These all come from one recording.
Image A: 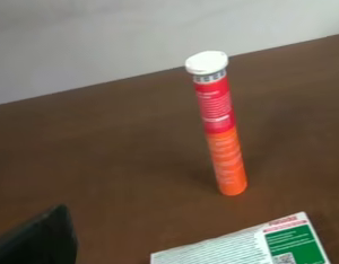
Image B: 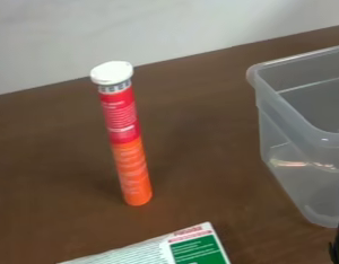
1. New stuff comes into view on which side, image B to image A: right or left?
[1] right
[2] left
[2]
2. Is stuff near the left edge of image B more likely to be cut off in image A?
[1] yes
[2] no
[2]
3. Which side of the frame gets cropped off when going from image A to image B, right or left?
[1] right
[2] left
[2]
